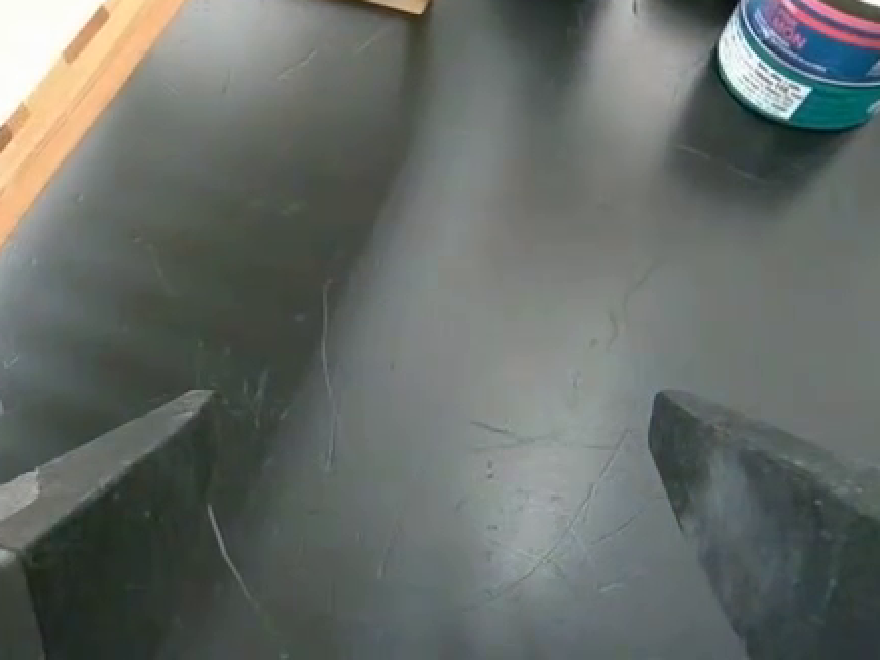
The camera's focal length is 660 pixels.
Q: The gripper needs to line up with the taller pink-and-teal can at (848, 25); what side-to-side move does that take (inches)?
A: 7.2 in right or so.
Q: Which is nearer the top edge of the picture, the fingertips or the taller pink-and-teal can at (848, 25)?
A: The taller pink-and-teal can at (848, 25) is nearer the top of the picture than the fingertips.
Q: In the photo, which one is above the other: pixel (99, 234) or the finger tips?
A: In the photo, pixel (99, 234) is above the finger tips.
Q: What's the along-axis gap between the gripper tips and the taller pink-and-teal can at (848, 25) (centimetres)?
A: 19.3 cm ahead.
